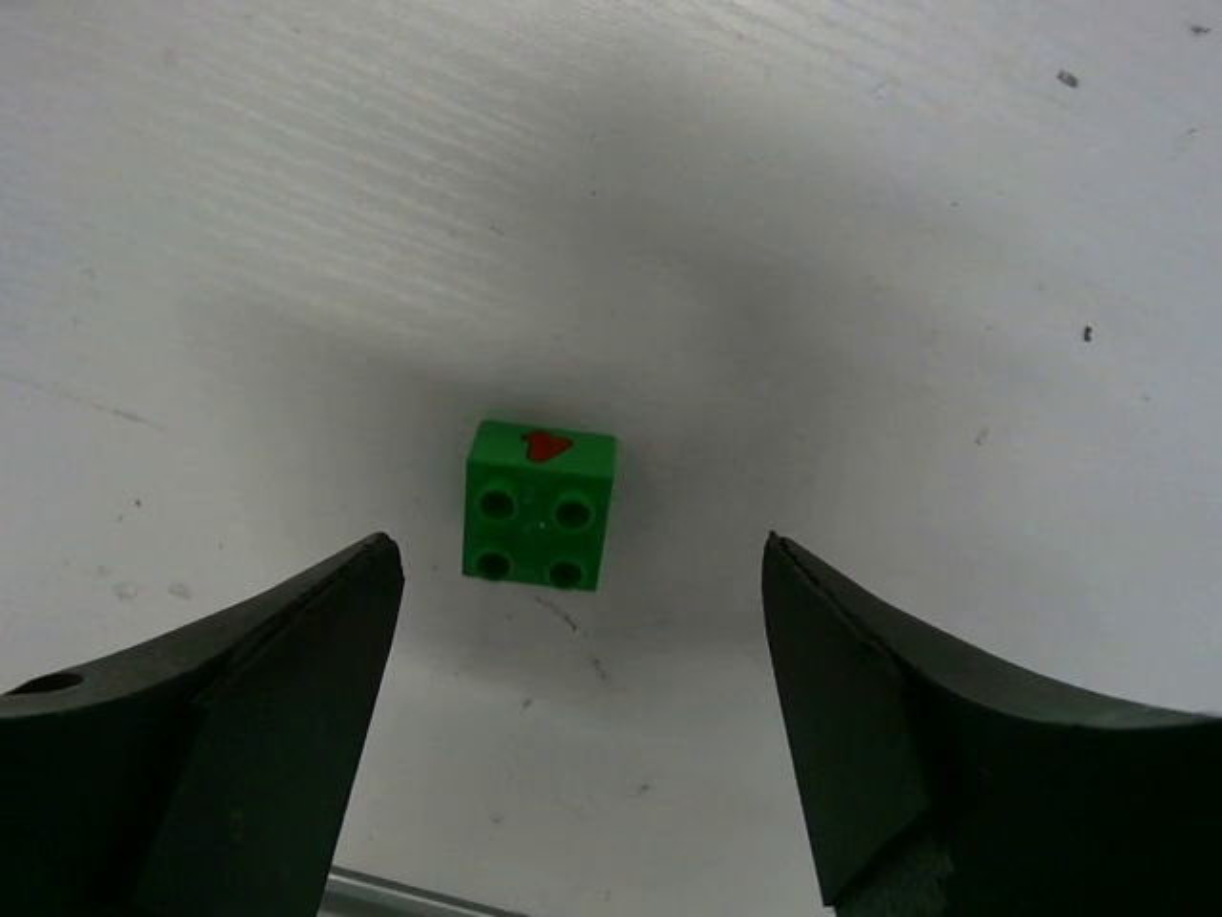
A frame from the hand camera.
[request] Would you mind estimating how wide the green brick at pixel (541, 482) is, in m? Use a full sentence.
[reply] To grasp the green brick at pixel (541, 482), the gripper must open about 0.031 m.
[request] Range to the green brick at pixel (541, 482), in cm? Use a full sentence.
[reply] Measured from the camera, the green brick at pixel (541, 482) is 15.8 cm away.
